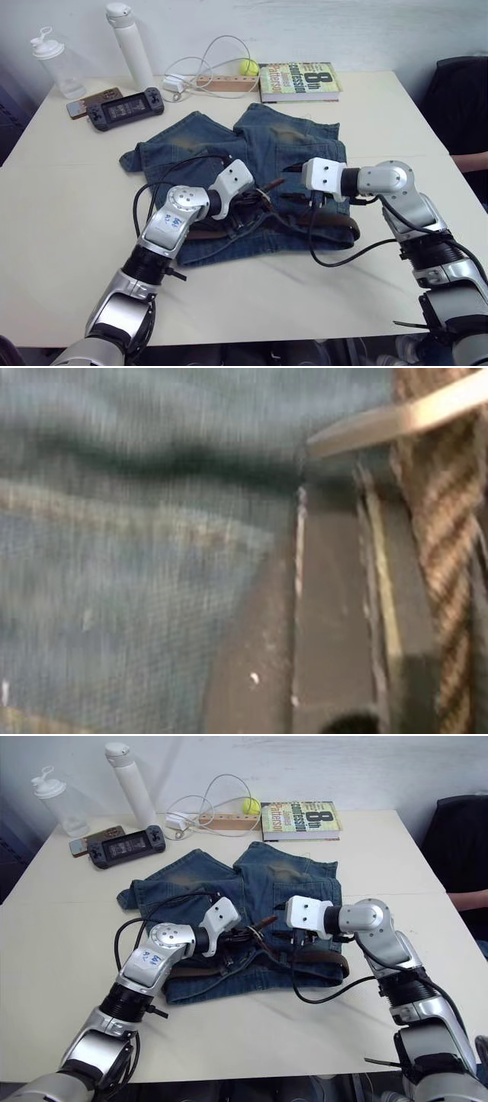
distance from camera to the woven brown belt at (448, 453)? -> 0.066m
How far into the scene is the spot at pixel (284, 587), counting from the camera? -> 0.069m
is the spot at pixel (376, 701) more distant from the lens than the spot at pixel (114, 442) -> no
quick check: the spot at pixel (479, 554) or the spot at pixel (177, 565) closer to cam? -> the spot at pixel (479, 554)
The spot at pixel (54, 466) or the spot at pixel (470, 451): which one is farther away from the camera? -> the spot at pixel (54, 466)
